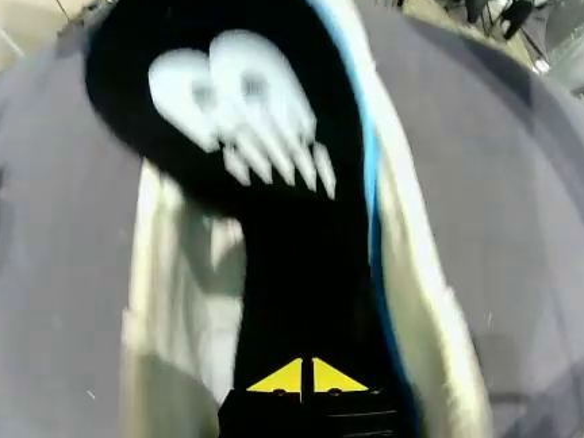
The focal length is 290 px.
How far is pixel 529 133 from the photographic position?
18.5cm

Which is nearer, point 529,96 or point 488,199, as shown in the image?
point 488,199

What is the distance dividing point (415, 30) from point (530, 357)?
0.30m

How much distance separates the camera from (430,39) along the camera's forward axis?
208 mm

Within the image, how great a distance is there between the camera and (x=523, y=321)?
14.1 cm

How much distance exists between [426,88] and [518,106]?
0.11 m

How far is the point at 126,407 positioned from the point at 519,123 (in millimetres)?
376

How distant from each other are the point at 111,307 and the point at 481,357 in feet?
0.77

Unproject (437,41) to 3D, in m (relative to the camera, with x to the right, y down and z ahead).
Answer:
(0.133, -0.175, 0.209)

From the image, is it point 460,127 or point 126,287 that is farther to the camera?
point 460,127

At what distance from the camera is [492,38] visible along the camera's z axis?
22.1 centimetres

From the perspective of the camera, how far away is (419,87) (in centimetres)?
18.9

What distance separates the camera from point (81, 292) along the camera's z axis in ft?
0.48

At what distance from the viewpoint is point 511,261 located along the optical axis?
6.01 inches

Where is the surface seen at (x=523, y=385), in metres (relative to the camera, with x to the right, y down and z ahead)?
(0.167, 0.115, 0.127)

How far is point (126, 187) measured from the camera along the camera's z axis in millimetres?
165
